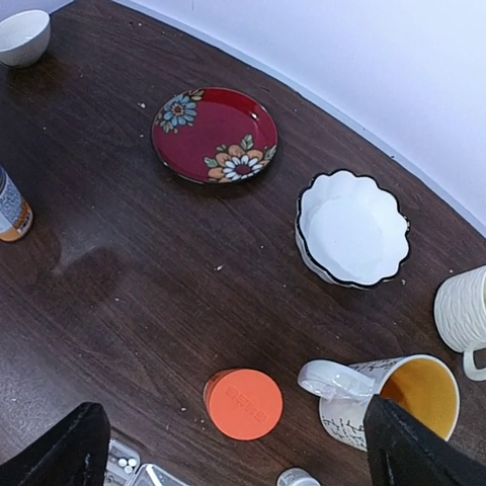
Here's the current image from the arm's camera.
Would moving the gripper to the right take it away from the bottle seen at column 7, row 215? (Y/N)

Y

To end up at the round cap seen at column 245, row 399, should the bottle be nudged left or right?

Right

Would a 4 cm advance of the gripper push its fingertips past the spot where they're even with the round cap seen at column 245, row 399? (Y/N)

N

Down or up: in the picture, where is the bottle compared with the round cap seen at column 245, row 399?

Up

